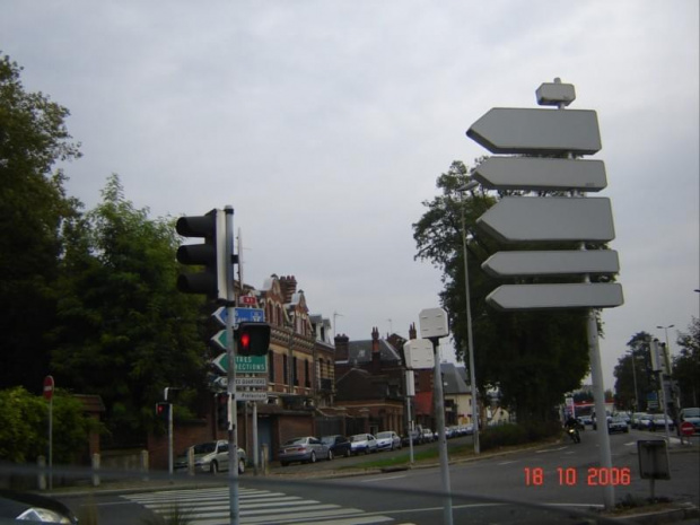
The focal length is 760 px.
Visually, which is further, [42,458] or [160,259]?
[160,259]

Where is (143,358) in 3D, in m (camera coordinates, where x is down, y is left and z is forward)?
(3.96, 8.50, 31.39)

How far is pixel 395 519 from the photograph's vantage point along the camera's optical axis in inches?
124

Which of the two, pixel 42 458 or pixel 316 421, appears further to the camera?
pixel 316 421

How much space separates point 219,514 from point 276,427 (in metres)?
44.6

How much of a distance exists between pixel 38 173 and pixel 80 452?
1345cm

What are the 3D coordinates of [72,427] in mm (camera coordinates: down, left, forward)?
(5438, 9144, 25094)

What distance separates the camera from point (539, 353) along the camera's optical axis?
42594 mm

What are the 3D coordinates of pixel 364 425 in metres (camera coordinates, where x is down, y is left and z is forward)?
(14.55, -1.26, 68.06)

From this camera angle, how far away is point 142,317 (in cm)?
3189

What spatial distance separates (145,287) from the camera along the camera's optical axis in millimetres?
32219

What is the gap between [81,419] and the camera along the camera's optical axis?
25.4 metres

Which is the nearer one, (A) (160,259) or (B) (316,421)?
(A) (160,259)

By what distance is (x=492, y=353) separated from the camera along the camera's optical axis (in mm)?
42906

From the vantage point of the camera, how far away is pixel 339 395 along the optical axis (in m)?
76.3

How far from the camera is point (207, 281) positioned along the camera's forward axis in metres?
8.57

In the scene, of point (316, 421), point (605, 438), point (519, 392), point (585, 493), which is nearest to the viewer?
point (605, 438)

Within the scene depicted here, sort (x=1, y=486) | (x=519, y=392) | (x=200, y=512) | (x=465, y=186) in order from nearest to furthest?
(x=1, y=486), (x=200, y=512), (x=465, y=186), (x=519, y=392)

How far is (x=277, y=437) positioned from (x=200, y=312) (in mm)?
12163

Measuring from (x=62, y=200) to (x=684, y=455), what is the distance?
2730 cm

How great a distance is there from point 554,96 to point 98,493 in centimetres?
1038

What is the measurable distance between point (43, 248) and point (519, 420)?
2715 centimetres

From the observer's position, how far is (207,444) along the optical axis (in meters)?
34.5
